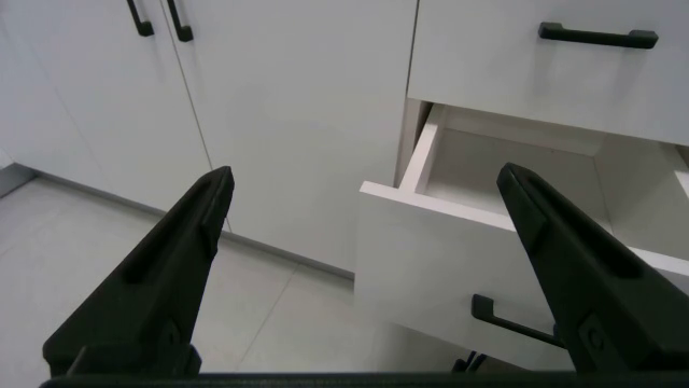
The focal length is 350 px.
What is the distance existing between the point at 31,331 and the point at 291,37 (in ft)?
2.81

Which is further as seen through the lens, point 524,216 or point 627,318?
point 524,216

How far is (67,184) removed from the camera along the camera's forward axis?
3.509ft

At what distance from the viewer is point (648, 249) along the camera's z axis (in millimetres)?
450

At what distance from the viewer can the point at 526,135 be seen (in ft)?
2.19

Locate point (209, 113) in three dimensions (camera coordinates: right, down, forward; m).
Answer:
(-0.242, -0.155, 0.634)

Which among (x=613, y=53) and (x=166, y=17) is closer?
(x=613, y=53)

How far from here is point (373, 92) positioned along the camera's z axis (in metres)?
0.50

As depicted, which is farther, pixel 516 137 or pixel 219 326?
pixel 219 326

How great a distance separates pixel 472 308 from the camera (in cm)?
38.9

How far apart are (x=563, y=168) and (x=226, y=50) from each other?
2.013 ft

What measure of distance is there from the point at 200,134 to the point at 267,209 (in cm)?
19.8

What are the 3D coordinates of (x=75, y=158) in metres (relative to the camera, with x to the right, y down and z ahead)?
(-0.686, -0.104, 0.895)

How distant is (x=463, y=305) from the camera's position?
0.41m

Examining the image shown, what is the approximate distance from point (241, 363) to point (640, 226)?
0.74 metres

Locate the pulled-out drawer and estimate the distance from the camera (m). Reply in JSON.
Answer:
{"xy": [432, 243], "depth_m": 0.356}

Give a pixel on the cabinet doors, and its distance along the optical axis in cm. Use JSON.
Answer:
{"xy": [291, 97], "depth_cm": 55.2}

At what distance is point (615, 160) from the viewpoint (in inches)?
22.58

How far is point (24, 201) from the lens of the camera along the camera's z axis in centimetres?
103.3
